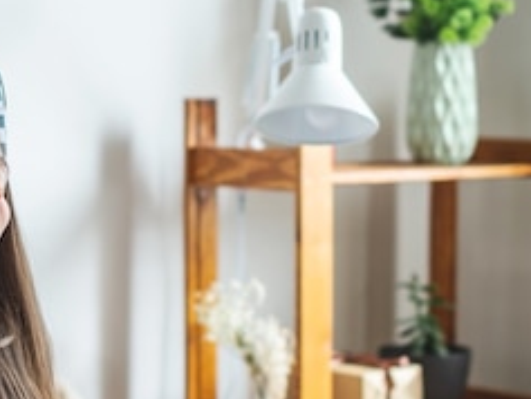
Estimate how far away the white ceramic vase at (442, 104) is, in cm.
282.6
